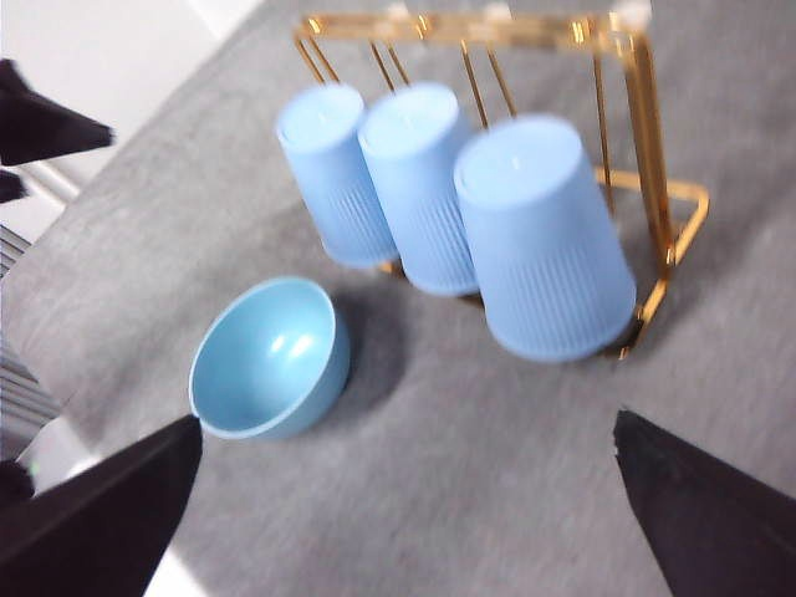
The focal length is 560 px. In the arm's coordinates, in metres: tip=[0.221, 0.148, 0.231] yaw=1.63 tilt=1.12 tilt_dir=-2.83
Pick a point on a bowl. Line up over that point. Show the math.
Bowl: at (269, 370)
Spot straight below the gripper: below the image
Offset right in the image: about -0.210 m
Offset up in the image: about 0.173 m
Image right, in the arm's axes = (cos(yaw), sin(yaw)) = (cos(1.63), sin(1.63)) = (-0.059, 0.998)
Image up, in the arm's axes = (-sin(yaw), cos(yaw)) = (-0.998, -0.059)
Move = offset right * image right + offset up * image up = -0.210 * (-0.059, 0.998) + 0.173 * (-0.998, -0.059) = (-0.160, -0.220) m
New position = tip + move = (0.221, 0.148) + (-0.160, -0.220) = (0.061, -0.072) m
Length of the move = sqrt((-0.160)^2 + (-0.220)^2) = 0.272 m
Lined up before the move (within 0.02 m)? 0.272 >= 0.02, so no
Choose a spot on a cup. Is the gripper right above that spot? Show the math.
Cup: at (556, 282)
Spot straight below the gripper: below the image
Offset right in the image: about 0.024 m
Offset up in the image: about 0.110 m
Image right, in the arm's axes = (cos(yaw), sin(yaw)) = (cos(1.63), sin(1.63)) = (-0.059, 0.998)
Image up, in the arm's axes = (-sin(yaw), cos(yaw)) = (-0.998, -0.059)
Move = offset right * image right + offset up * image up = 0.024 * (-0.059, 0.998) + 0.110 * (-0.998, -0.059) = (-0.111, 0.017) m
New position = tip + move = (0.221, 0.148) + (-0.111, 0.017) = (0.110, 0.165) m
Length of the move = sqrt((-0.111)^2 + 0.017^2) = 0.112 m
Lined up (within 0.02 m)? 0.112 >= 0.02, so no
